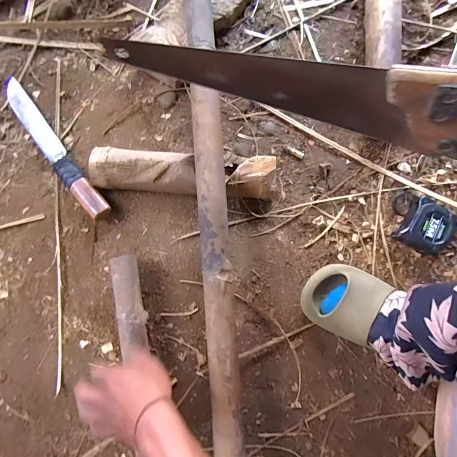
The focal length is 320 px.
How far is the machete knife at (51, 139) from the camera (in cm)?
58.3
